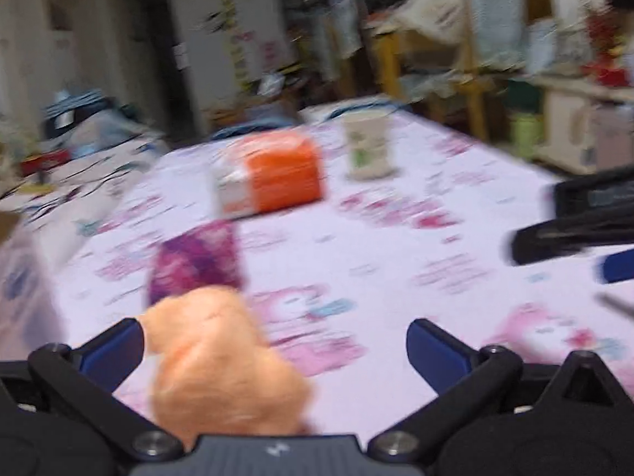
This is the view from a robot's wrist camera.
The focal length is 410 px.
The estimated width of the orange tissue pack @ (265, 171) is 10.8 centimeters.
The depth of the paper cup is 43.9 centimeters.
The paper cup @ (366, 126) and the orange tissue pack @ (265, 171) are 12.8 centimeters apart.
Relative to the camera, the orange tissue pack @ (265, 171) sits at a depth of 40.5 centimeters.
